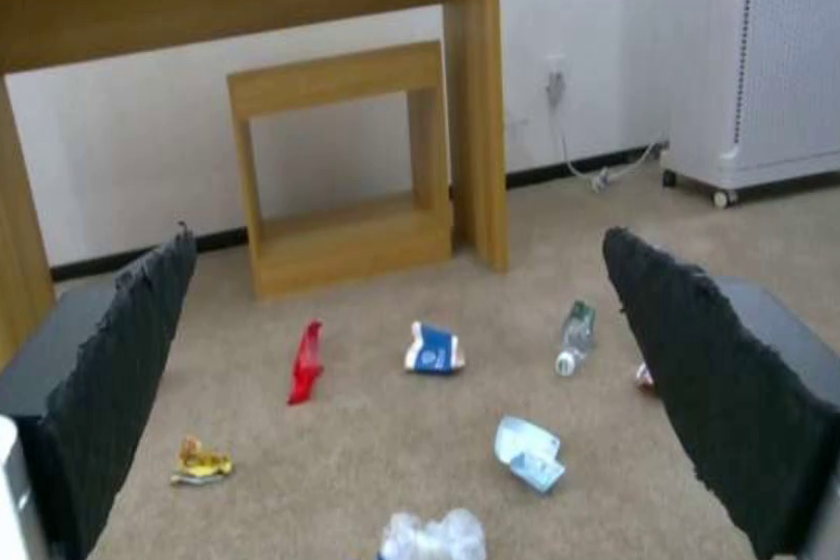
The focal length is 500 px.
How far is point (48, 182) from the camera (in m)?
1.70
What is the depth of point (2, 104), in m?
1.36
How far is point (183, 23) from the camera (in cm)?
141.3
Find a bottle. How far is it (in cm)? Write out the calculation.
Position in the image: (580, 325)
Opposite edges: (570, 374), (585, 304)
Apparent span = sqrt((585 - 570)^2 + (374 - 304)^2) = 72 px
Actual span: about 13.8 cm
Distance from the camera = focal length * actual span / apparent span = 500 * 13.8 / 72 = 95.8 cm
